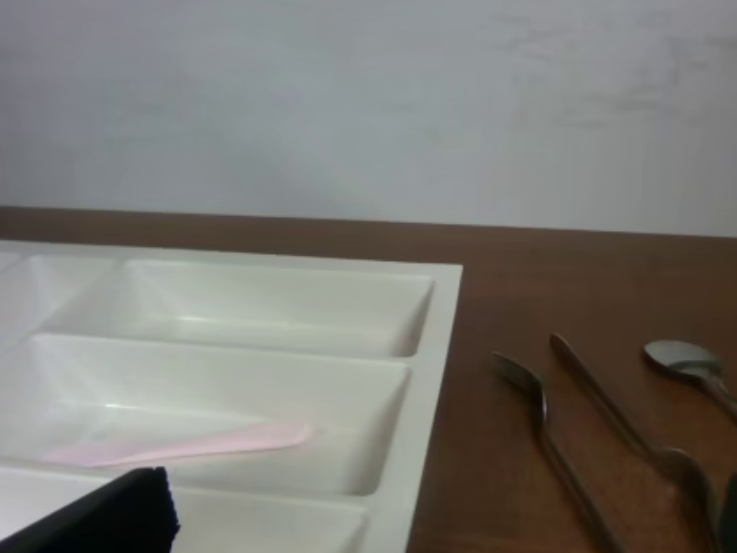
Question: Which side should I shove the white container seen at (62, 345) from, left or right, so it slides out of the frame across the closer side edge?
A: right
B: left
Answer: A: right

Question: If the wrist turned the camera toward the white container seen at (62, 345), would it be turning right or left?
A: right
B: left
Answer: B: left

